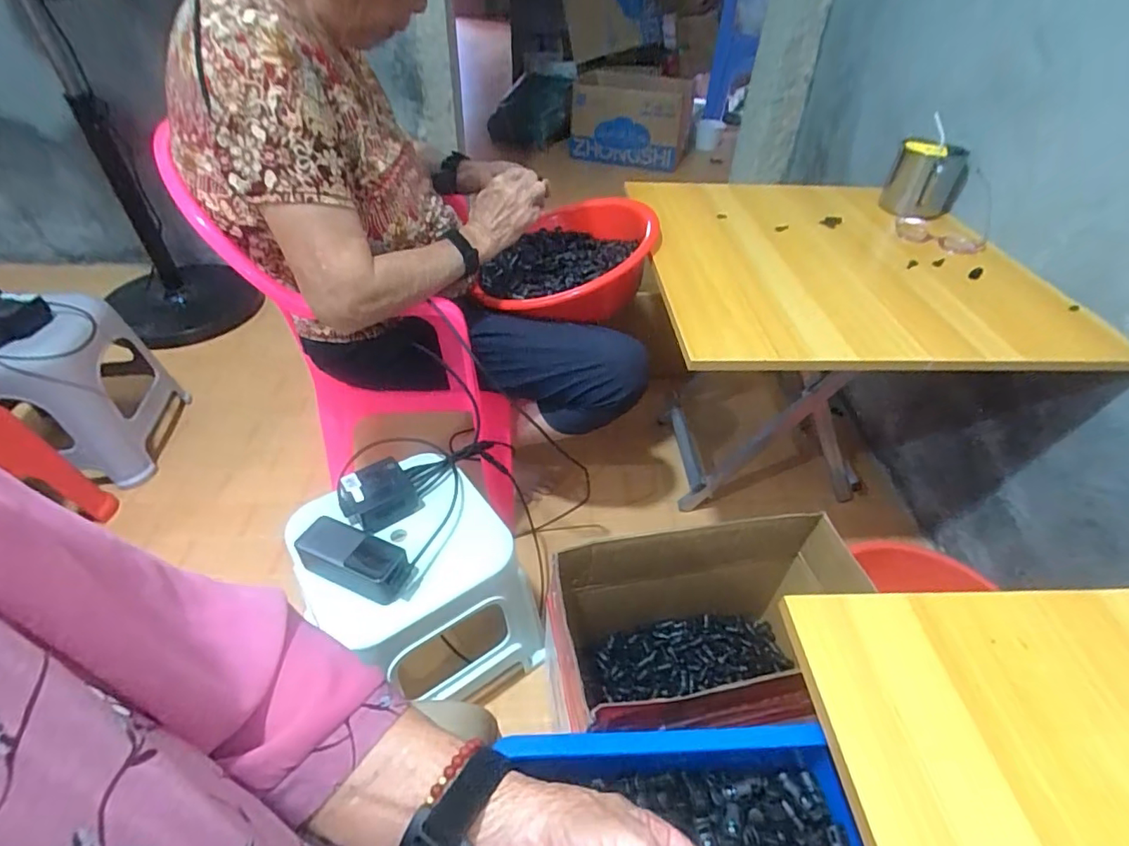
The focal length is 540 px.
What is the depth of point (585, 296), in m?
0.889
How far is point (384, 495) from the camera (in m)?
0.719
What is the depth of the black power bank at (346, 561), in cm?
66.4
